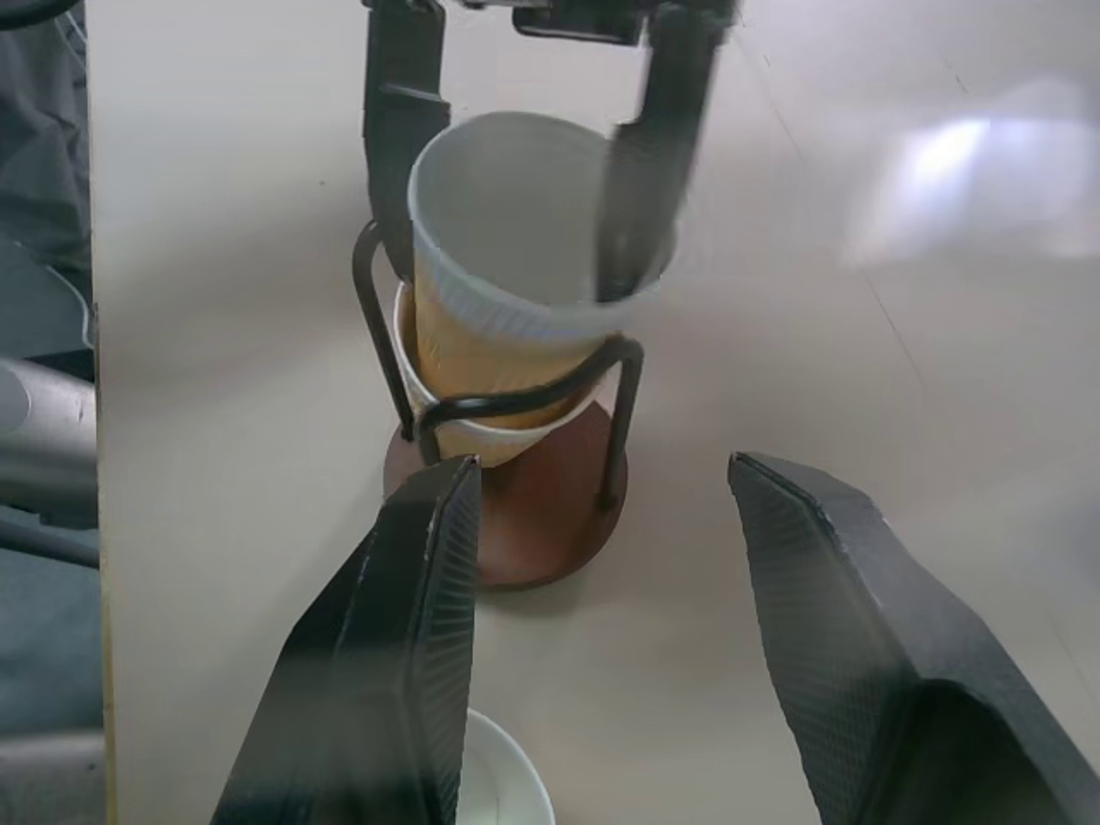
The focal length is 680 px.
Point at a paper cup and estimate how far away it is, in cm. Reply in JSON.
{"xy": [506, 188], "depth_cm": 19.0}
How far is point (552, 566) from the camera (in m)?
0.290
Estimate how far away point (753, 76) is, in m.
0.443
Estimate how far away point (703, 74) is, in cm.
14.9
